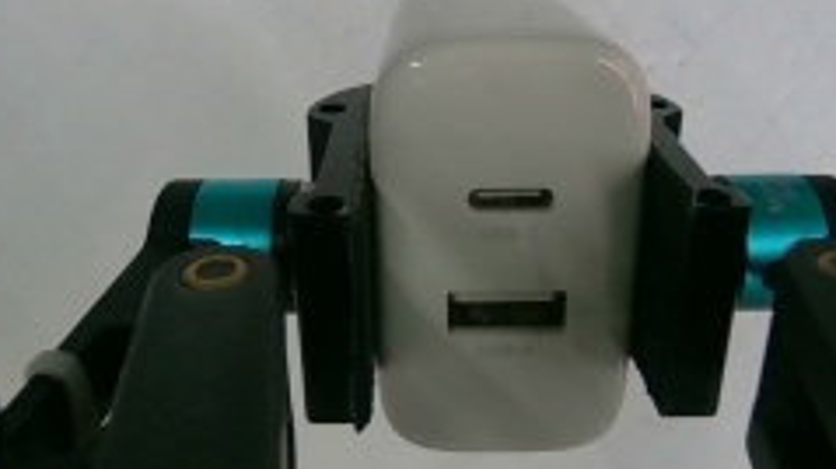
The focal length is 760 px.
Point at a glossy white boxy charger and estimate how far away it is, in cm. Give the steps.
Pixel: (508, 141)
Edge pixels: (379, 217), (638, 217)
Size in pixels = 638 - 379 = 259 px
True size ≈ 3.1 cm
Distance = focal length · true size / size in pixels = 760 · 3.1 / 259 = 9.1 cm
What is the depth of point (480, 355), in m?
0.097
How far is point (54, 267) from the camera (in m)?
0.231
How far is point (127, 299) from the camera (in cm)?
7.8
